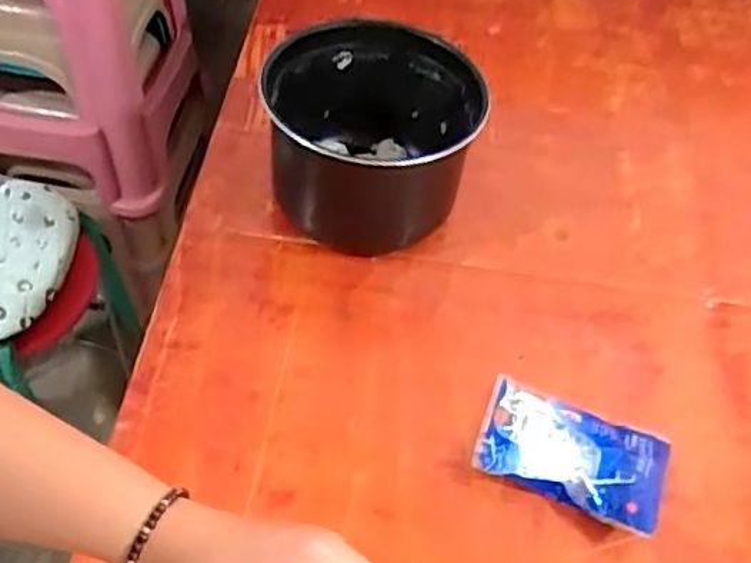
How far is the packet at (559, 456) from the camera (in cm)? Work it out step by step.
Edge pixels: (482, 422), (663, 493)
Actual size ≈ 18.4 cm
Size in pixels = √((663 − 482)² + (493 − 422)²) = 194 px
Focal length ≈ 800 px
Depth = focal length × actual size ÷ size in pixels = 800 × 18.4 ÷ 194 = 75.9 cm
